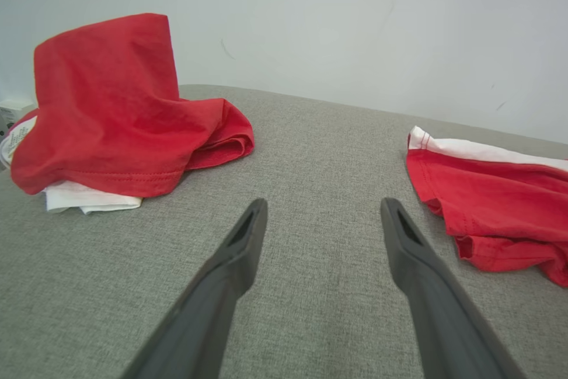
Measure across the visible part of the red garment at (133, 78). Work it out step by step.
Actual size ≈ 12.7 cm
Edge pixels: (131, 195), (135, 15)
Size in pixels = √((135 - 131)² + (195 - 15)²) = 180 px
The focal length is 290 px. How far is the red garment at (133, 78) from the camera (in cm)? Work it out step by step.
Depth = focal length · actual size / size in pixels = 290 · 12.7 / 180 = 20.5 cm
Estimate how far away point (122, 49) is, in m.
0.191
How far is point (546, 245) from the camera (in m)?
0.175
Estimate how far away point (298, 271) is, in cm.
16.8
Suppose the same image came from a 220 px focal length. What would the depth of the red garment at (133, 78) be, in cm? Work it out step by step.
Depth = focal length · actual size / size in pixels = 220 · 12.7 / 180 = 15.5 cm
